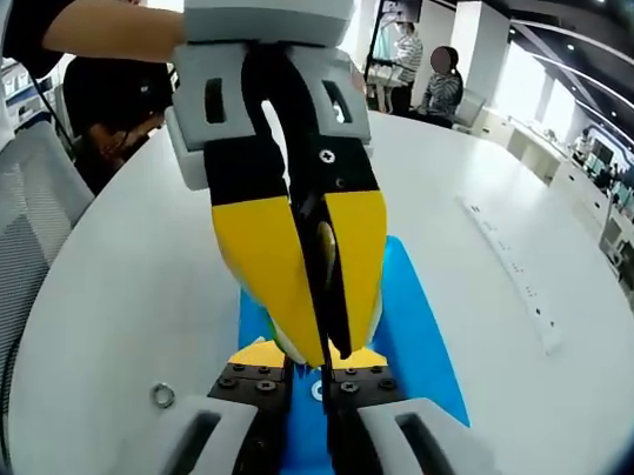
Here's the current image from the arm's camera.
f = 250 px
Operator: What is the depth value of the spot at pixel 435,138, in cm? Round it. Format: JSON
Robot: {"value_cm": 60}
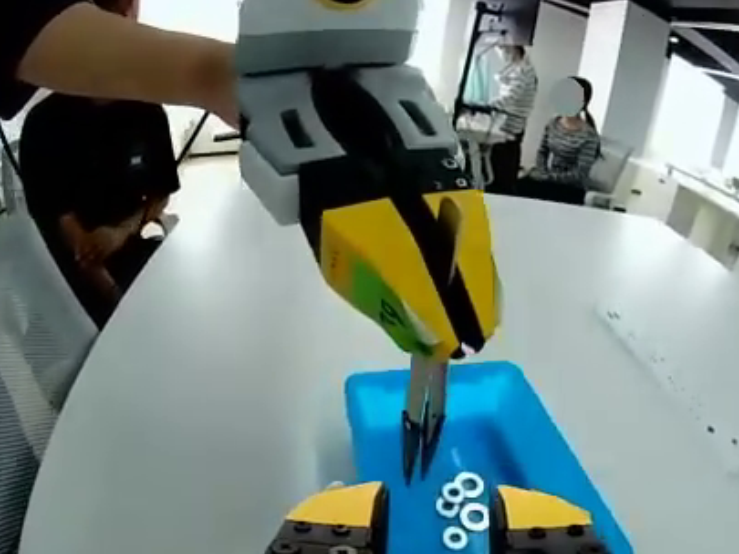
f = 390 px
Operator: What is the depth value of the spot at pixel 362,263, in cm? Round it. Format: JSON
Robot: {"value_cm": 10}
